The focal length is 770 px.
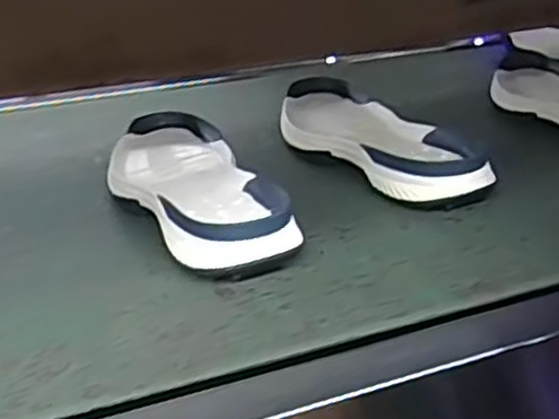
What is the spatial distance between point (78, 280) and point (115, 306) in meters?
0.05

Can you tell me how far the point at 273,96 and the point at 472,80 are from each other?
29.9cm

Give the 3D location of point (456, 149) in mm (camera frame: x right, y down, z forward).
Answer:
(168, -57, 722)

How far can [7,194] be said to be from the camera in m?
0.73

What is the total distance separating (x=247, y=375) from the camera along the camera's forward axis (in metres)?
0.46

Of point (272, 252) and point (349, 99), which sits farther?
point (349, 99)

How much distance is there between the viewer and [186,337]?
50.6 centimetres

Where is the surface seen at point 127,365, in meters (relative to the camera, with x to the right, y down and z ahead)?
(-0.094, 0.096, 0.479)

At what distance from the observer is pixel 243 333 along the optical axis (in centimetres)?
50.7

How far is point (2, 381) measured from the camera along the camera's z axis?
0.47m

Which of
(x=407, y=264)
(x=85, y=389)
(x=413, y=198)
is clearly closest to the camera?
(x=85, y=389)

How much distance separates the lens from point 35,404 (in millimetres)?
447

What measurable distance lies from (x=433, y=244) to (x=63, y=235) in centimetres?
30.2

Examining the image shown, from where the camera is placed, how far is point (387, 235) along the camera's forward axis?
630 millimetres

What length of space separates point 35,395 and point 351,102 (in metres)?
0.56

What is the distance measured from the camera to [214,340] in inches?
19.71

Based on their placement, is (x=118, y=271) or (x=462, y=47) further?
(x=462, y=47)

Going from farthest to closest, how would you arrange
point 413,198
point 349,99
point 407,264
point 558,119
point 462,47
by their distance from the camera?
point 462,47 > point 349,99 > point 558,119 > point 413,198 > point 407,264

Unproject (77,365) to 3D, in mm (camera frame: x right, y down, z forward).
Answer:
(-125, 96, 482)

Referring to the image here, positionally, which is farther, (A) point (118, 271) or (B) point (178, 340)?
(A) point (118, 271)

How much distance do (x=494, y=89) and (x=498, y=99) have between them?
0.108 feet

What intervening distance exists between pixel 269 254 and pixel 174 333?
0.383 ft

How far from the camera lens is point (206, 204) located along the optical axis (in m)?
0.65
